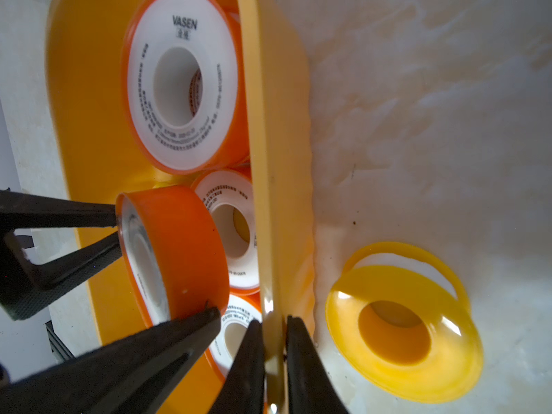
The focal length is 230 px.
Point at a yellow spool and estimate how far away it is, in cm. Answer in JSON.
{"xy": [420, 357], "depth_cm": 9.7}
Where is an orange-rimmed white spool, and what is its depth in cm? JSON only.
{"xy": [183, 71], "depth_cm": 12.2}
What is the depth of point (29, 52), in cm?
33.0
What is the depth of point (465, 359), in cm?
8.5
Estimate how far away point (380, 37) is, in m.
0.10
